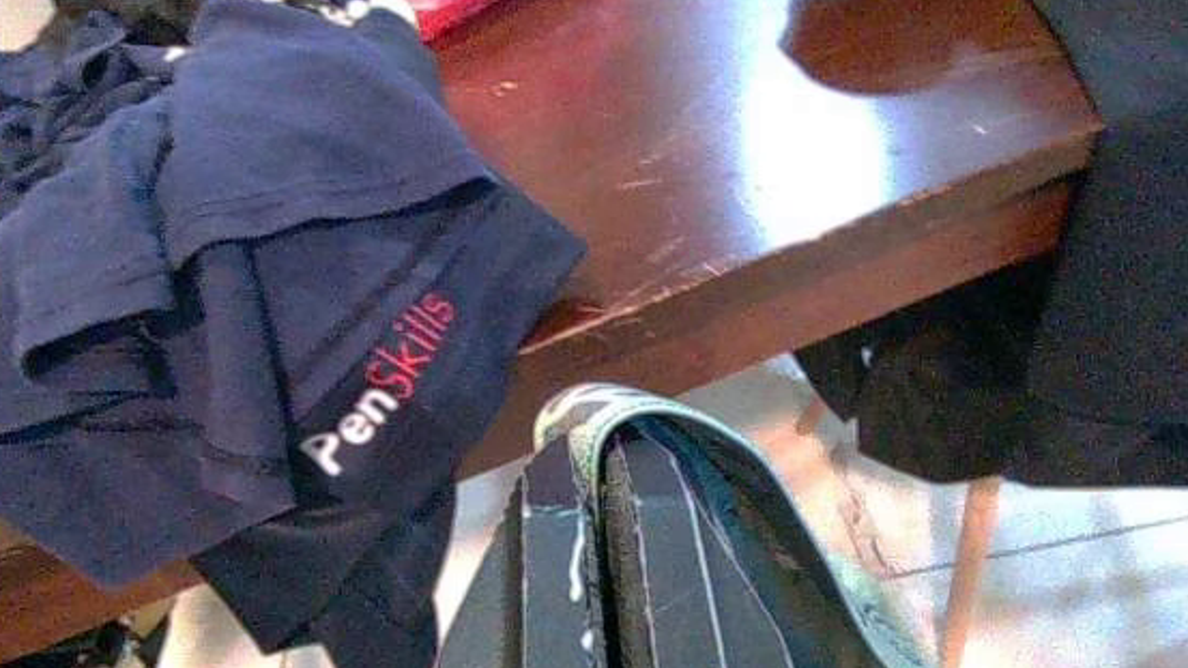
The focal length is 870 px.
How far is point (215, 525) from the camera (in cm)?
31.6
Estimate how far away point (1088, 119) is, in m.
0.361
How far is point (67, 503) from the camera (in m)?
0.318
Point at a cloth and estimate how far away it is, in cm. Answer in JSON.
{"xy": [263, 293], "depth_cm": 29.2}
